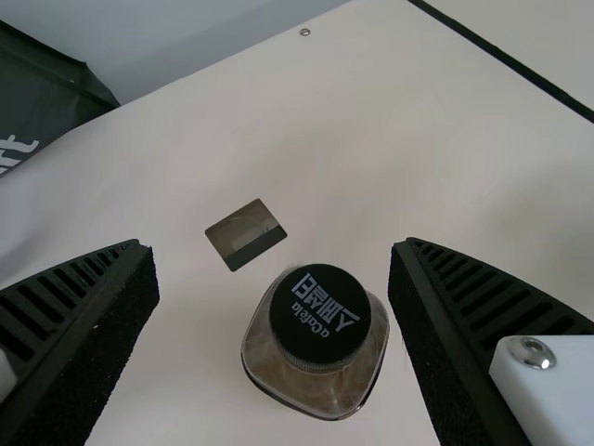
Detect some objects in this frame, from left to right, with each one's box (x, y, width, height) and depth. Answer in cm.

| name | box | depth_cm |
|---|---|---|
| dark green bag | [0, 21, 119, 156] | 35.0 |
| bottle with black cap | [241, 264, 148, 156] | 13.3 |

